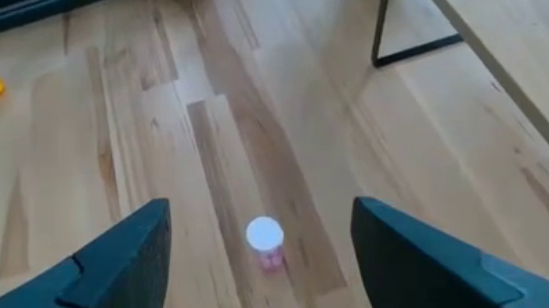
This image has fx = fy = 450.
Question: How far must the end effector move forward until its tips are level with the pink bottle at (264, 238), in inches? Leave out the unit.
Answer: 7.5

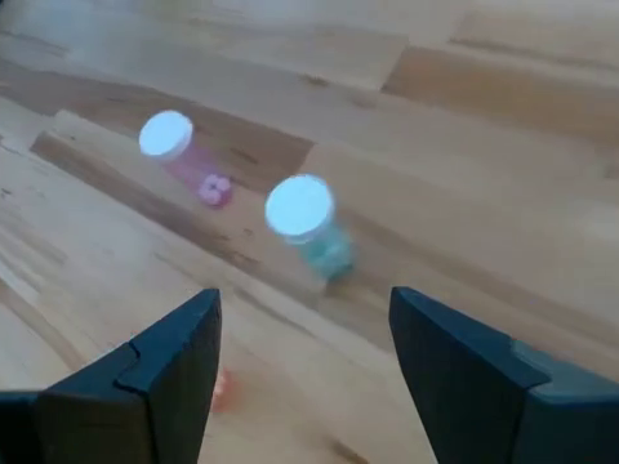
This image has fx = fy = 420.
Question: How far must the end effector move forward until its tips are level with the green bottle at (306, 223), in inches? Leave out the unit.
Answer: 2.2

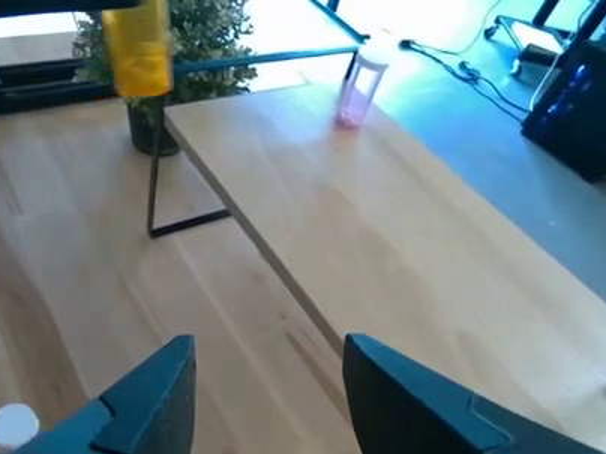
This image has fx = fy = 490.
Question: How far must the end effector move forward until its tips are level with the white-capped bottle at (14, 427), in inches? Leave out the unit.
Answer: 5.7

